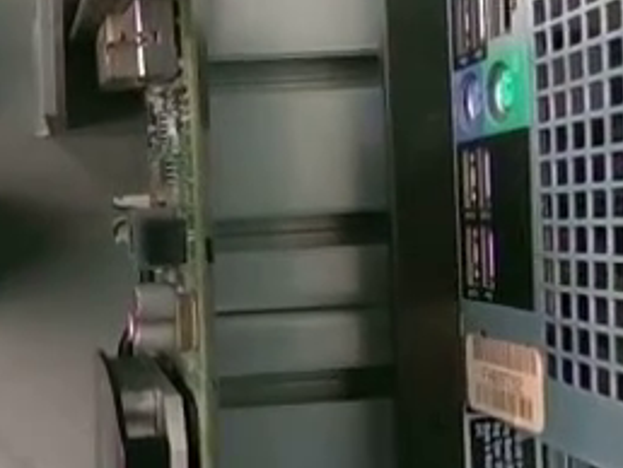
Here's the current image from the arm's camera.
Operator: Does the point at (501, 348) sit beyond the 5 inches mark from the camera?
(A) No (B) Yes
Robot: (B)
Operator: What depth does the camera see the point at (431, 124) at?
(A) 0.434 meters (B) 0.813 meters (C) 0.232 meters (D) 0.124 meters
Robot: (C)
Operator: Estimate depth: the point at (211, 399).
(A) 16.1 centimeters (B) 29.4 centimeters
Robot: (A)
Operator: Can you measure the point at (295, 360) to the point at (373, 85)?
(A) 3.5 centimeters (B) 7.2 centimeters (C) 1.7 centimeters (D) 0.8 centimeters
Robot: (B)
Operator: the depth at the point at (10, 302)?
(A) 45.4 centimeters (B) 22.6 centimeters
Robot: (B)
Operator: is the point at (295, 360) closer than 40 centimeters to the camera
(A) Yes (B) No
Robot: (A)
